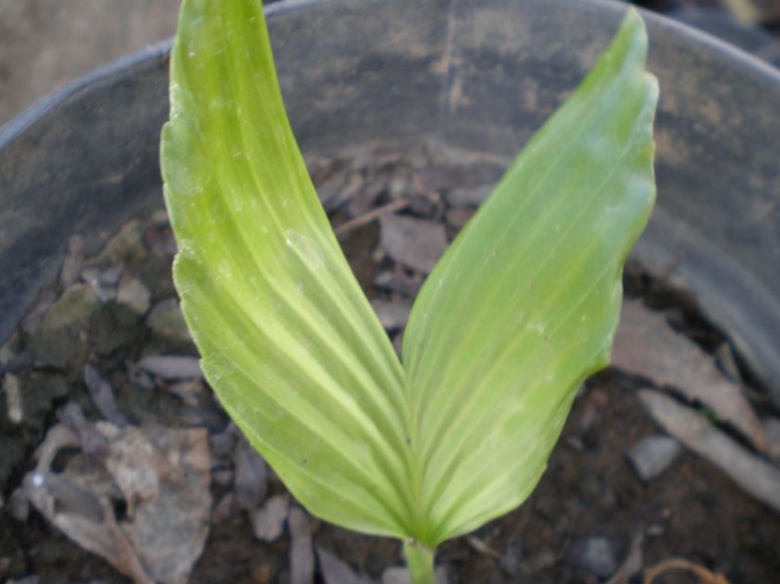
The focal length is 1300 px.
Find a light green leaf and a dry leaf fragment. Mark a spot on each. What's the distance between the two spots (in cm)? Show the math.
Light green leaf: pixel (530, 298), depth: about 21.5 cm
Dry leaf fragment: pixel (144, 490), depth: about 26.5 cm
Offset in the image plane: about 8.2 cm
Depth offset = 26.5 - 21.5 = 5.0 cm
Total distance = sqrt(offset in the image plane^2 + depth offset^2) = sqrt(8.2^2 + 5.0^2) = 9.6 cm
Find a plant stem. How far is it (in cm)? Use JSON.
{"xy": [423, 577], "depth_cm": 24.5}
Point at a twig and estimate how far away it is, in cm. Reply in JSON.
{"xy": [371, 216], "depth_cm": 30.2}
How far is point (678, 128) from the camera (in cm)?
27.3
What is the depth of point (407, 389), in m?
0.228
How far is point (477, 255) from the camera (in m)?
0.223
